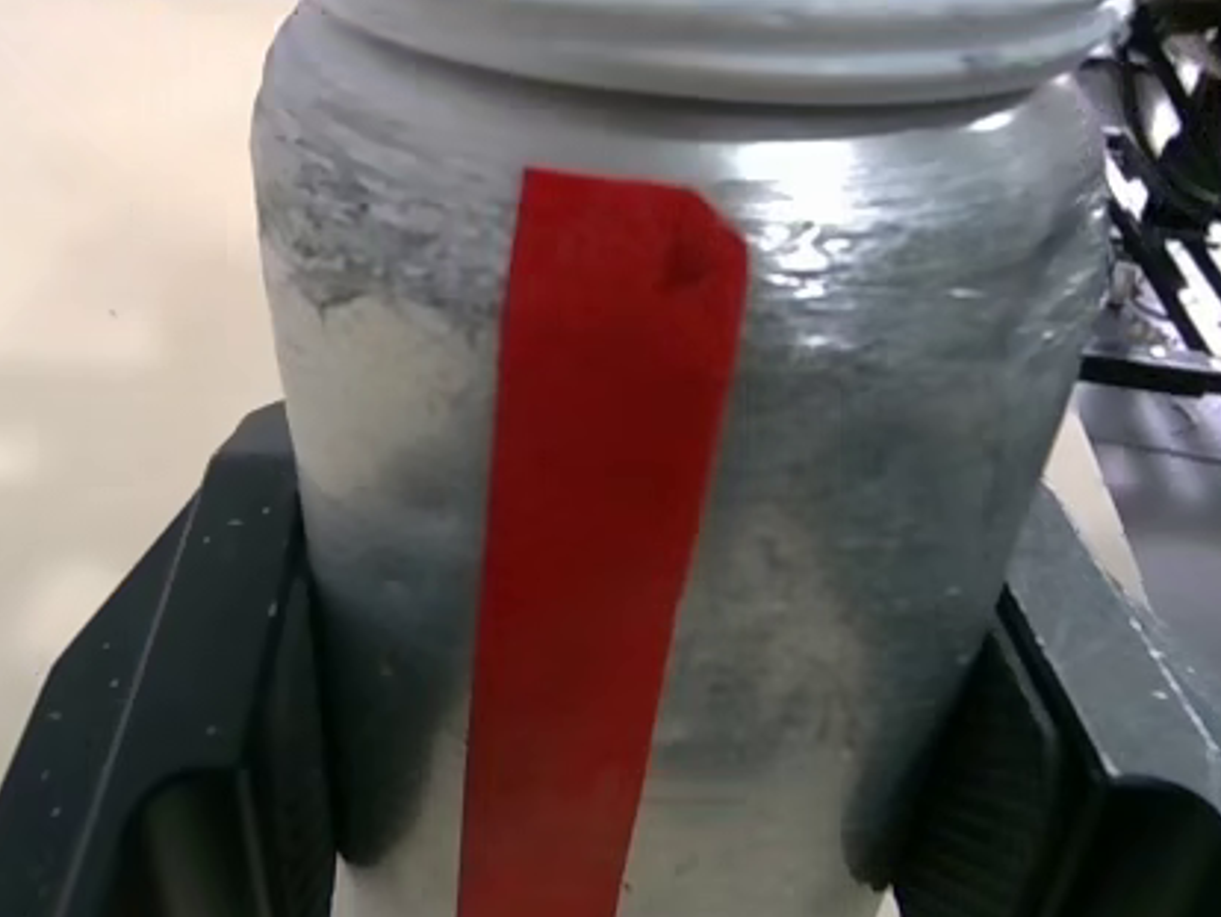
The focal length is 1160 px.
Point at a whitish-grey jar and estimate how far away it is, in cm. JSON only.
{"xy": [747, 378], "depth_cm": 5.4}
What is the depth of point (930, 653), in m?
0.063
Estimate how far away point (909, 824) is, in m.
0.073
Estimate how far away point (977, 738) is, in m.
0.066
